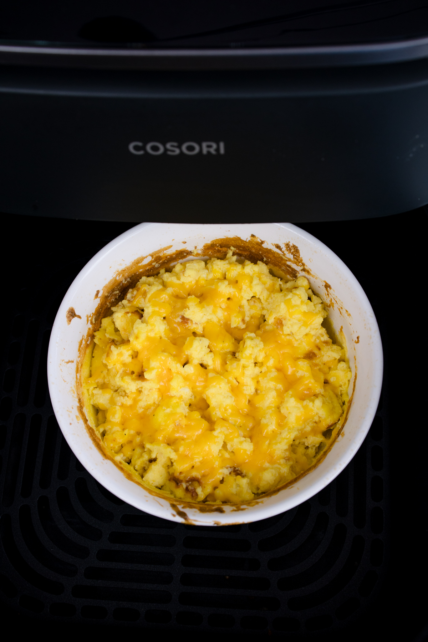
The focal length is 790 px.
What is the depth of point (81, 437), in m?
0.41
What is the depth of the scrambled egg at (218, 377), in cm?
41.5
